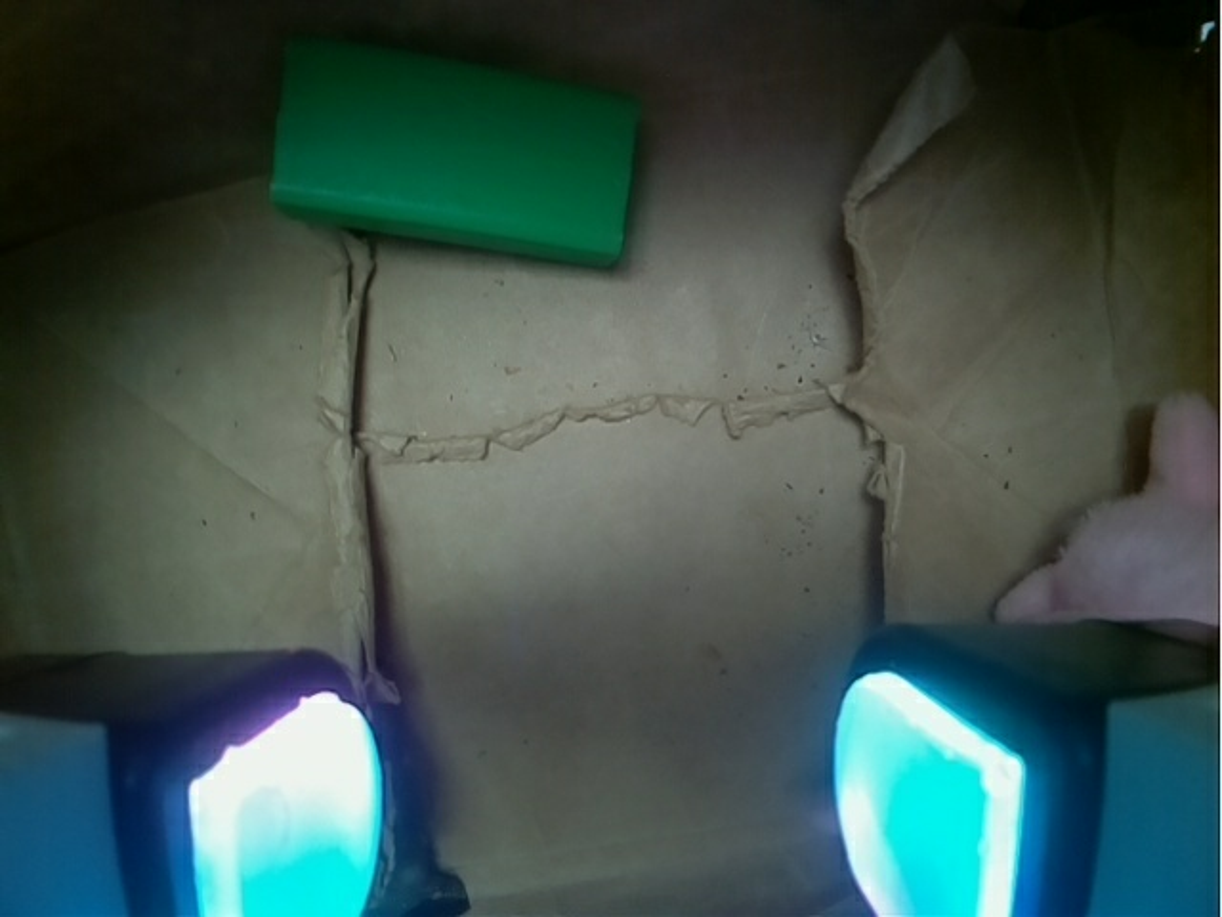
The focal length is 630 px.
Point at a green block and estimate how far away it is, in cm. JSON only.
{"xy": [457, 151], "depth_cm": 11.6}
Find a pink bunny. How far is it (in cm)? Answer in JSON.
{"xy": [1142, 554], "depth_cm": 10.5}
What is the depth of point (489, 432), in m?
0.14
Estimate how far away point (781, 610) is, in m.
0.13
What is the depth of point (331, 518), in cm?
13.5
